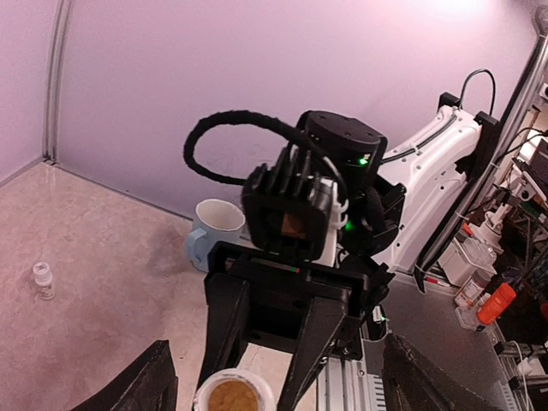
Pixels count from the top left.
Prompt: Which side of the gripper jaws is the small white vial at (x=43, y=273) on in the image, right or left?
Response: left

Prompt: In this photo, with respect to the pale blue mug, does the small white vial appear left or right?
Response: left

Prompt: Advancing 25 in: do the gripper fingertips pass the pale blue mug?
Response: yes

